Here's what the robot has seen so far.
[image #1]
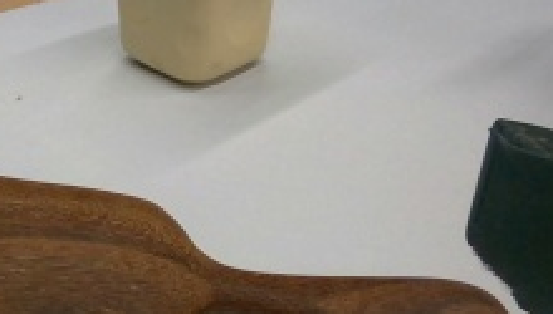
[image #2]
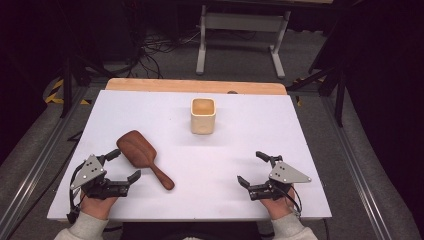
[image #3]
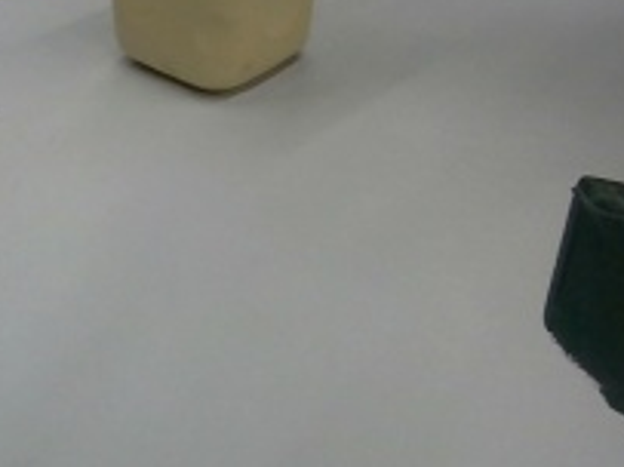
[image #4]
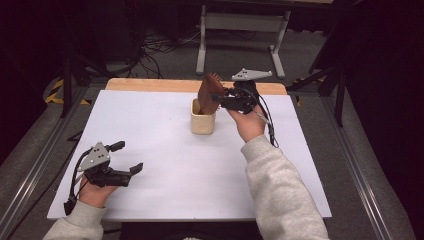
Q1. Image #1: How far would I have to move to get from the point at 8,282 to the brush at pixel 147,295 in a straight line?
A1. 1.6 inches.

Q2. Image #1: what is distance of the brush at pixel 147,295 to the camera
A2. 6.3 inches.

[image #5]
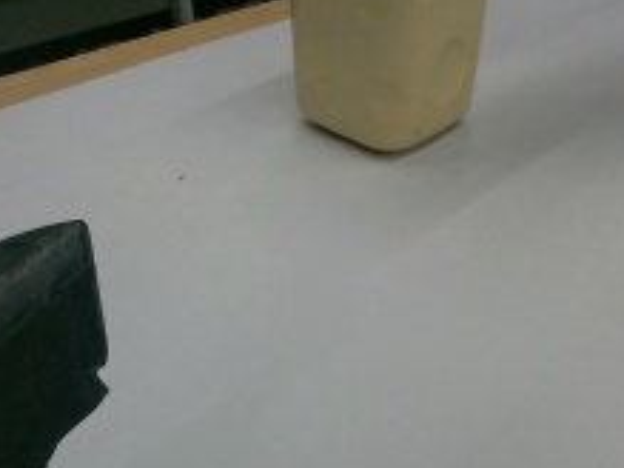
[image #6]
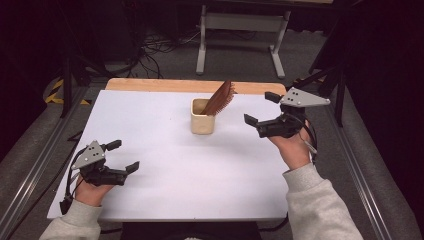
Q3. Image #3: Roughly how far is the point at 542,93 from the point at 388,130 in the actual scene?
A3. 3.5 inches.

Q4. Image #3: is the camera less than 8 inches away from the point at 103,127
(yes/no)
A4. No.

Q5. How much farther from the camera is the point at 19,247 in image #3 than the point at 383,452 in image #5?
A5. 1.6 inches.

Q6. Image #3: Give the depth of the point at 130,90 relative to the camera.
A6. 12.7 inches.

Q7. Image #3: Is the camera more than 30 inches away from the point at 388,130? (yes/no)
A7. No.

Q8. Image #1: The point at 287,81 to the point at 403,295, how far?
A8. 8.2 inches.

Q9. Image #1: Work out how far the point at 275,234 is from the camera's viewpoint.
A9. 9.6 inches.

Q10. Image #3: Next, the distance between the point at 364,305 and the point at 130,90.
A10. 6.7 inches.

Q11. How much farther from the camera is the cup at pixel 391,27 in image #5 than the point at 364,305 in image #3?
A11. 2.4 inches.

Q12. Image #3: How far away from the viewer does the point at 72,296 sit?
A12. 8.5 inches.

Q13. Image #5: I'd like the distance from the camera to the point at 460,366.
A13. 8.6 inches.

